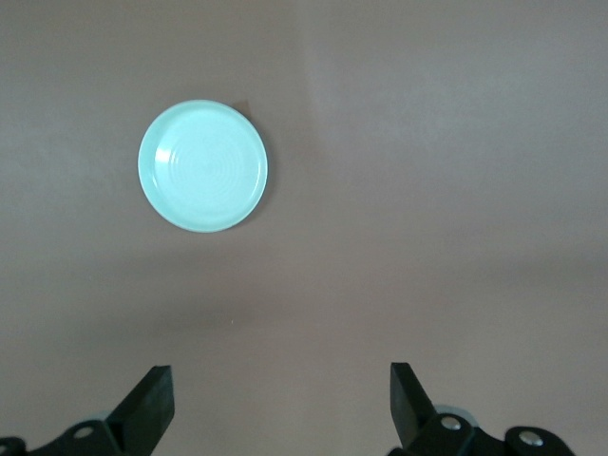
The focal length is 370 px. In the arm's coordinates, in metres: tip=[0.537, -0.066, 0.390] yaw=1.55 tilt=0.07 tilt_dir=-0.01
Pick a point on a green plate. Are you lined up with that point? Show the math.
Green plate: pixel (204, 167)
Spot straight below the gripper: (300, 230)
Error right in the image ≈ -0.138 m
Error up in the image ≈ 0.097 m
Image right, in the arm's axes = (cos(yaw), sin(yaw)) = (cos(1.55), sin(1.55)) = (0.021, 1.000)
Image up, in the arm's axes = (-sin(yaw), cos(yaw)) = (-1.000, 0.021)
Move = error right × image right + error up × image up = -0.138 × (0.021, 1.000) + 0.097 × (-1.000, 0.021) = (-0.100, -0.136) m
New position = tip + move = (0.537, -0.066) + (-0.100, -0.136) = (0.437, -0.202) m
Length of the move = √((-0.100)² + (-0.136)²) = 0.169 m
Lined up (within 0.02 m)? 0.169 ≥ 0.02, so no
